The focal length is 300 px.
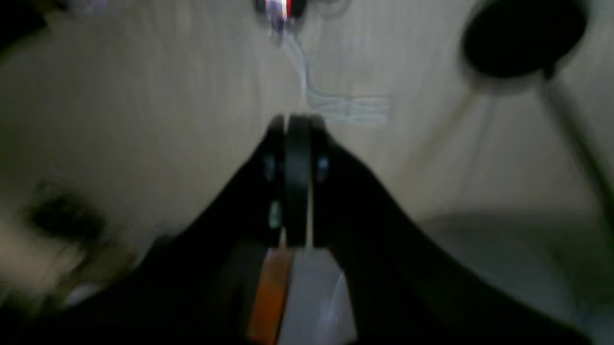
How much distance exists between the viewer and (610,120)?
0.616 ft

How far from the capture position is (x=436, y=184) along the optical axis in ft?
0.808

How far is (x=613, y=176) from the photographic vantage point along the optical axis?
0.216m

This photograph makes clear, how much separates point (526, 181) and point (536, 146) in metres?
0.035

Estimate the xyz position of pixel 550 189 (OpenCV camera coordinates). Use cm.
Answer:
(18.6, 1.3, 23.3)

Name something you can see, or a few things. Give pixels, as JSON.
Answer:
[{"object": "pale cable", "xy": [335, 103]}]

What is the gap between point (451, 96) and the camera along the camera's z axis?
0.194 m

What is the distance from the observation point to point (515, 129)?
0.666 feet

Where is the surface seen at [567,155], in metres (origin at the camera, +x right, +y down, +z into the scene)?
(0.181, -0.012, 0.210)

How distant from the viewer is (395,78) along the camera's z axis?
191mm

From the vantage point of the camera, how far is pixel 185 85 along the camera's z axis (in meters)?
0.215

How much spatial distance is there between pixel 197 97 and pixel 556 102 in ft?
0.778

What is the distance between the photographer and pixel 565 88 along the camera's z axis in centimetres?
17.8

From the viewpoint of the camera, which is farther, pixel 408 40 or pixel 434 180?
pixel 434 180

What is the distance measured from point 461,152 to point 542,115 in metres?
0.052

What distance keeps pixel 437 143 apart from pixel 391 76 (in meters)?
0.064
